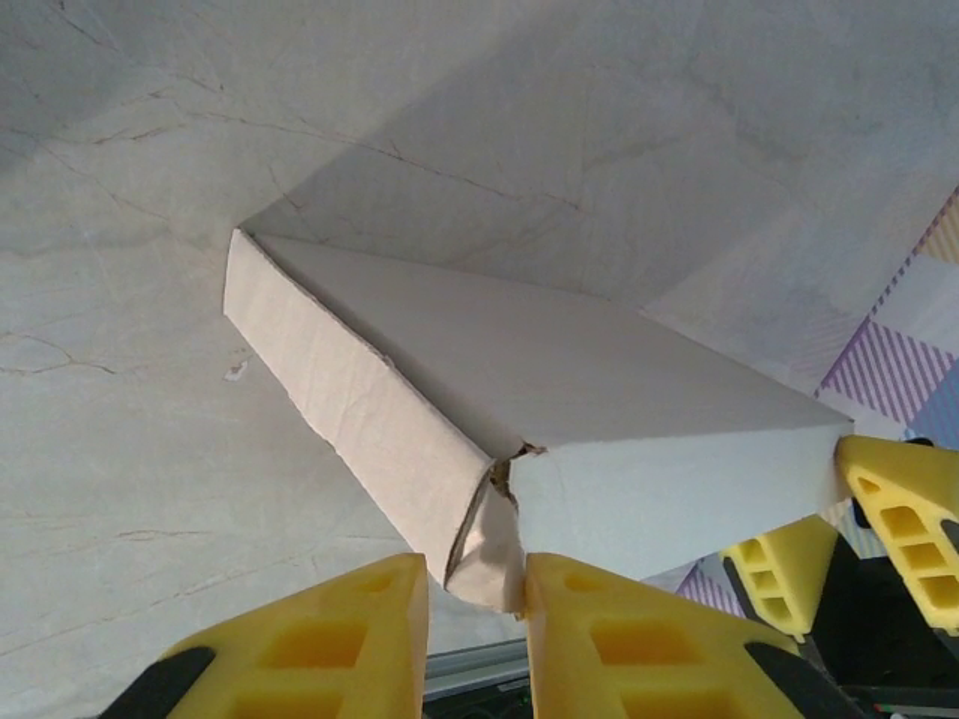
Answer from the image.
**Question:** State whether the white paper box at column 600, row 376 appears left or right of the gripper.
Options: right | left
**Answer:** right

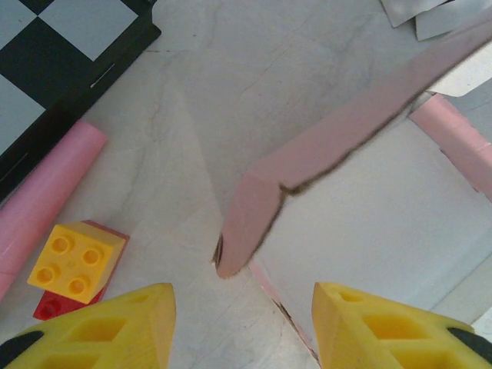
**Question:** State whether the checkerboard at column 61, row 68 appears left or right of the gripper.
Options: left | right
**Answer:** left

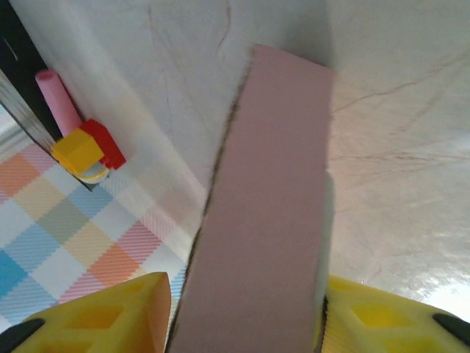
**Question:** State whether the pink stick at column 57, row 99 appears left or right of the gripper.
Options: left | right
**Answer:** left

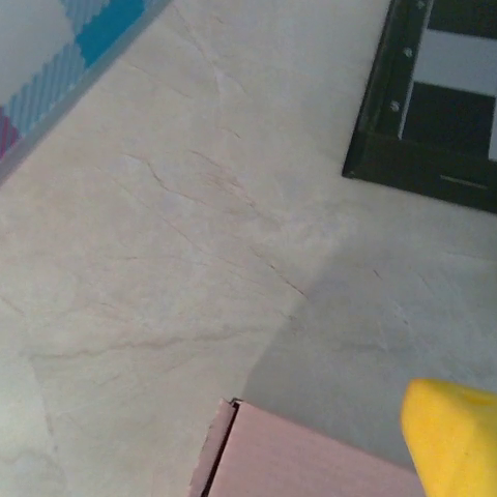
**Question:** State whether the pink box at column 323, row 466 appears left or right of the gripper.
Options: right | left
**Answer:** right

